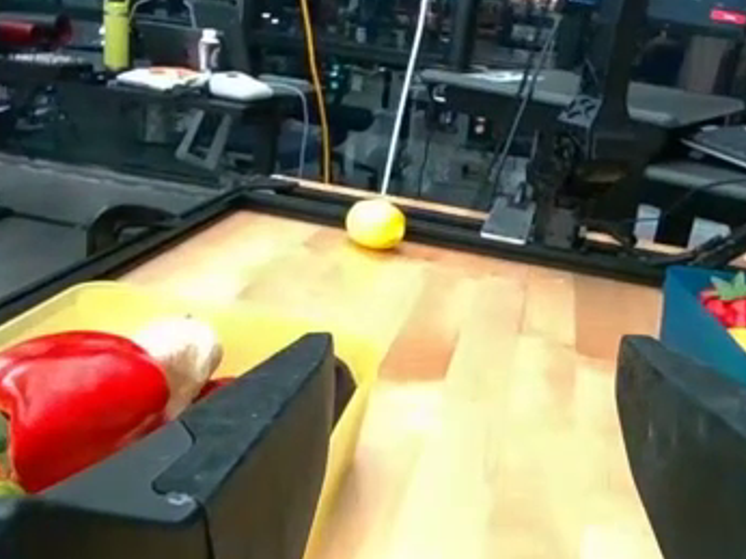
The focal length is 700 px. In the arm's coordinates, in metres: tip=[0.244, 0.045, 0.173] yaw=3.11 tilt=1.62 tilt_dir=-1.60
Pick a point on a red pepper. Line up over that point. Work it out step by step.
Red pepper: pixel (72, 400)
Spot straight below the gripper: below the picture
Gap right in the picture ~ -0.143 m
Gap up in the picture ~ 0.169 m
Picture right, in the arm's axes = (cos(yaw), sin(yaw)) = (cos(3.11), sin(3.11)) = (-1.000, 0.032)
Picture up, in the arm's axes = (-sin(yaw), cos(yaw)) = (-0.032, -1.000)
Move = gap right * picture right + gap up * picture up = -0.143 * (-1.000, 0.032) + 0.169 * (-0.032, -1.000) = (0.138, -0.174) m
Target = tip + move = (0.244, 0.045) + (0.138, -0.174) = (0.382, -0.129) m
Length of the move = sqrt(0.138**2 + (-0.174)**2) = 0.222 m
Lined up already (within 0.02 m)? 0.222 >= 0.02, so no
